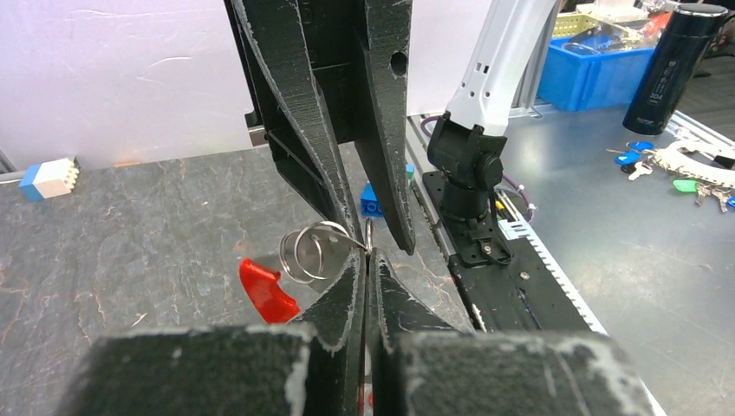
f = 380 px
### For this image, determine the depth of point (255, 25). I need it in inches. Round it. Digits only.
5

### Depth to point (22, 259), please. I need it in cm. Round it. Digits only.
51

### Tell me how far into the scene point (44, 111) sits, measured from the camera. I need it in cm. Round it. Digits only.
64

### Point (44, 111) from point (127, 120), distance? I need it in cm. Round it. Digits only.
13

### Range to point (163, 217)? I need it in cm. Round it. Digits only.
57

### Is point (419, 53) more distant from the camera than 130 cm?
No.

